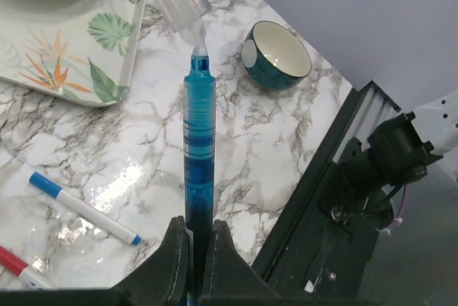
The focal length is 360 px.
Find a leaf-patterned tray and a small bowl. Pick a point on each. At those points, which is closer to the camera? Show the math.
Leaf-patterned tray: pixel (64, 44), depth ≈ 42.7 cm
Small bowl: pixel (271, 43), depth ≈ 57.9 cm
Depths: 42.7 < 57.9
Closer: leaf-patterned tray
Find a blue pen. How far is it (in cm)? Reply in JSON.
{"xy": [199, 82], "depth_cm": 9.9}
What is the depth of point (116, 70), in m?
0.451
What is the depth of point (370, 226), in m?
0.559
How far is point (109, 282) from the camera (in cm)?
33.9
